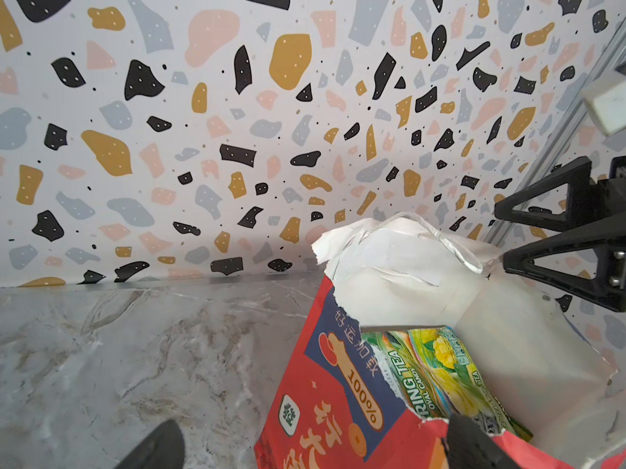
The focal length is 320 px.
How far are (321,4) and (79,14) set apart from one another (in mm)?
262

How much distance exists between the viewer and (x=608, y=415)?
21.6 cm

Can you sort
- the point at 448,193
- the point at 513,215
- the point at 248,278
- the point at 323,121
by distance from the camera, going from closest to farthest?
the point at 513,215
the point at 323,121
the point at 248,278
the point at 448,193

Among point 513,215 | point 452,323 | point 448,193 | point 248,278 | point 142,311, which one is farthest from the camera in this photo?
point 448,193

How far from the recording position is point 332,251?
0.273 m

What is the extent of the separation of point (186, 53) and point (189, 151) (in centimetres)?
11.1

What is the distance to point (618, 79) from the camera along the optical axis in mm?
205

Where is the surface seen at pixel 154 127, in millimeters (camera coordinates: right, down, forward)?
(-199, -124, 417)

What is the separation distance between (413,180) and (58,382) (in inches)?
24.13

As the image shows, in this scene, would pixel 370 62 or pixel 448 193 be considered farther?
pixel 448 193

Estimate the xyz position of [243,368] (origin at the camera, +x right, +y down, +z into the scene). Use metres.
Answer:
(-0.093, 0.170, 0.428)

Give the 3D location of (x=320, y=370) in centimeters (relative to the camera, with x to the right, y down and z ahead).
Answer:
(0.6, 10.0, 24.8)

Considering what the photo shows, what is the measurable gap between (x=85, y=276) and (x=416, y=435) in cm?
50.8

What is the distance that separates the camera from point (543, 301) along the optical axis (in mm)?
289

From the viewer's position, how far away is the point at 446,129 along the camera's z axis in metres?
0.601

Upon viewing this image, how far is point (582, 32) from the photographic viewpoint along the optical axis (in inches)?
23.51

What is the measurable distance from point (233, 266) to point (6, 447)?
34.8cm

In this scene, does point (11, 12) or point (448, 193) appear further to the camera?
point (448, 193)

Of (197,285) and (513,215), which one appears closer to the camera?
(513,215)

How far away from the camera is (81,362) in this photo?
378mm

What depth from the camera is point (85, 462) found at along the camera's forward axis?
0.304 meters

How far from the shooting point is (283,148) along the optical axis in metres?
0.502

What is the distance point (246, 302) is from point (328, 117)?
0.987 feet
